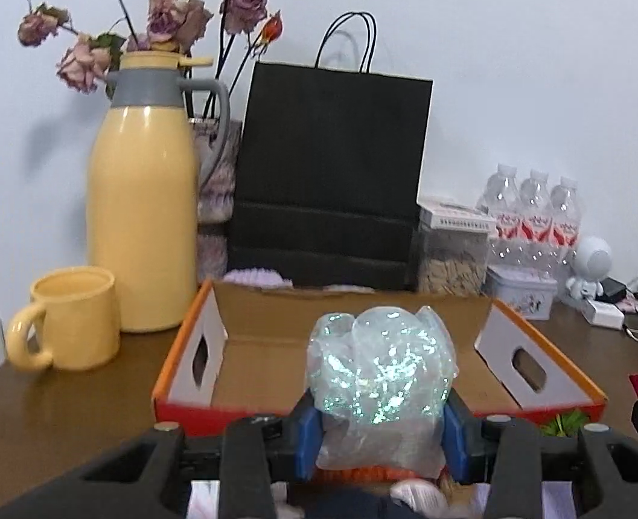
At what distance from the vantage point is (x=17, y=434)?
0.290 metres

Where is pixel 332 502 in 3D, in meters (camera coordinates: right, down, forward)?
(0.005, 0.145, 0.241)

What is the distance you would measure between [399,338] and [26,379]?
15.71 inches

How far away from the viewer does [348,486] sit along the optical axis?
0.263 meters

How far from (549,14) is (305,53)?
433 mm

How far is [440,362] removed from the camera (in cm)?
13.3

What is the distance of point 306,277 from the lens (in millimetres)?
642

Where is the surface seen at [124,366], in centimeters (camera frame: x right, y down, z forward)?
(-19.9, 10.3, 41.4)

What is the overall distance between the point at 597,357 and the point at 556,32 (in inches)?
21.94

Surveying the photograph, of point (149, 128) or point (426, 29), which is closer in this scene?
point (149, 128)

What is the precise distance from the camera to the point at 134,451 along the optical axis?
0.087m

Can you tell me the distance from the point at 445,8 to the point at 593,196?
0.432m

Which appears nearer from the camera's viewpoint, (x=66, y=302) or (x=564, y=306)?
(x=66, y=302)

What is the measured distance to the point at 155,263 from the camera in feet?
1.569

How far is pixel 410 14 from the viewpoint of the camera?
0.643m

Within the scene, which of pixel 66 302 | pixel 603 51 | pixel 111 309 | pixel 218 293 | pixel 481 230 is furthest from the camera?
pixel 603 51

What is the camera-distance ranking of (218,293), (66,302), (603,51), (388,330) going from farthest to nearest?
1. (603,51)
2. (218,293)
3. (66,302)
4. (388,330)

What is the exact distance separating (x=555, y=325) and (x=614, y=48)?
1.763 ft

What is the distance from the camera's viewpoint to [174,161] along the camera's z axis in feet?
1.541

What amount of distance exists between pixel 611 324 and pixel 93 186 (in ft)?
2.513

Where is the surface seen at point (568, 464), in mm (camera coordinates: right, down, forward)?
(58, 48, 86)

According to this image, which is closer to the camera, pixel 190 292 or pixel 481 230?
pixel 190 292

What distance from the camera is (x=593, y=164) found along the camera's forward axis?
0.699m
